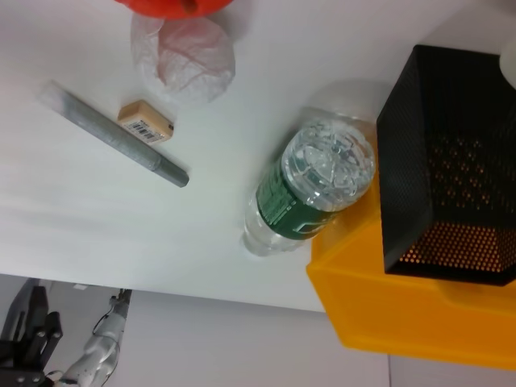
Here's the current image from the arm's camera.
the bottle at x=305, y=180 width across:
6.0 centimeters
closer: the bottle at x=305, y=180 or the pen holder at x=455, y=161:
The pen holder
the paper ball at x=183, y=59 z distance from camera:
24.5 centimeters
